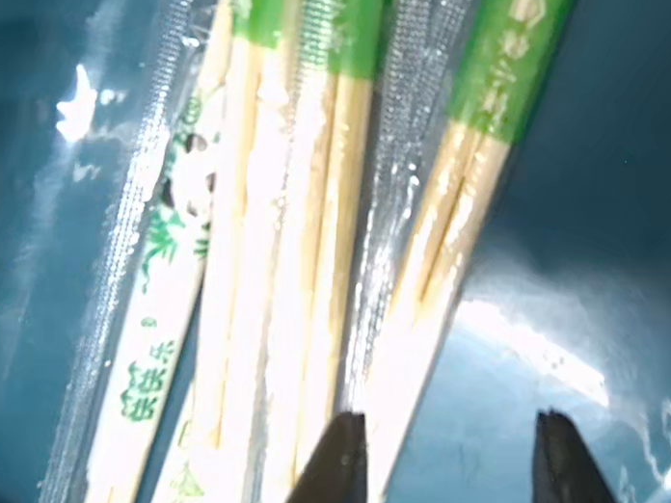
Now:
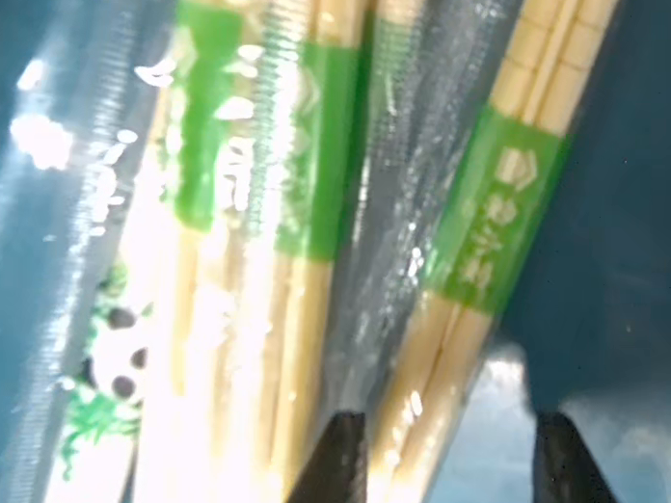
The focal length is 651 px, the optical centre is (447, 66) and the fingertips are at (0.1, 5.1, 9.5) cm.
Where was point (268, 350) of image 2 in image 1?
[316, 166]
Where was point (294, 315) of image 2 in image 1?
[339, 131]
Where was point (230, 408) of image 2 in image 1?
[283, 233]
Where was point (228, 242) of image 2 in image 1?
[287, 62]
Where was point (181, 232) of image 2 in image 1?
[250, 50]
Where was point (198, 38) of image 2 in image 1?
out of view
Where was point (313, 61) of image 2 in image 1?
out of view
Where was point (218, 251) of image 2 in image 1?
[278, 70]
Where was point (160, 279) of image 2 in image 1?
[230, 97]
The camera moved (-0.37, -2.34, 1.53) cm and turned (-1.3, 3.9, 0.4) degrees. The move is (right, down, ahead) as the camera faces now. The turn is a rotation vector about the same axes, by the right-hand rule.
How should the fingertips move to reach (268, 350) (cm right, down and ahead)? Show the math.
Same point in image 1: (316, 166)
Lens distortion: small
Without the rotation = (316, 166) rotated by (1.3, -3.9, -0.4) degrees = (270, 153)
Parallax in y = 153 - 350 = -197 px
Pixels from centre = 153 - 66 = 87 px
Depth = (focal length * move down - pixels from centre * move ahead) / parallax = (651 * (-2.34) - 87 * 1.53) / (-197) = (-1523.34 - 133.11) / (-197) = -1656.45 / (-197) = 8.4 cm
Right of the camera ≈ -2.3 cm
Down from the camera ≈ 3.4 cm
From the fingertips = (right, down, depth) - fingertips = (-2.3, 3.4, 8.4) - (0.1, 5.1, 9.5) = (-2.4, -1.7, -1.1) cm
Between the fingers? no
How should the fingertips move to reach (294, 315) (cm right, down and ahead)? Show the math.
Same point in image 1: (339, 131)
Lens distortion: small
Without the rotation = (339, 131) rotated by (1.3, -3.9, -0.4) degrees = (294, 118)
Parallax in y = 118 - 315 = -197 px
Pixels from centre = 118 - 66 = 52 px
Depth = (focal length * move down - pixels from centre * move ahead) / parallax = (651 * (-2.34) - 52 * 1.53) / (-197) = (-1523.34 - 79.56) / (-197) = -1602.9 / (-197) = 8.1 cm
Right of the camera ≈ -1.9 cm
Down from the camera ≈ 2.9 cm
From the fingertips = (right, down, depth) - fingertips = (-1.9, 2.9, 8.1) - (0.1, 5.1, 9.5) = (-2.0, -2.2, -1.4) cm
Between the fingers? no
